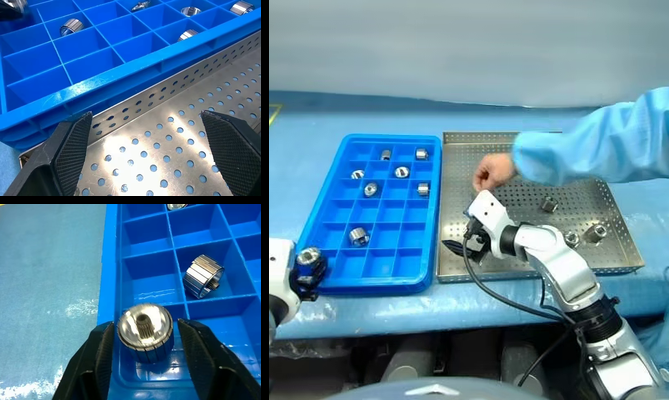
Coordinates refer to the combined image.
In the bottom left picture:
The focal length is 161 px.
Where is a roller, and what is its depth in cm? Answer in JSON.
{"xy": [145, 332], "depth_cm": 10.1}
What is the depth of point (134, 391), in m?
0.090
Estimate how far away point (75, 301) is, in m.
0.212
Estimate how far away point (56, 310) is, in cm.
21.3
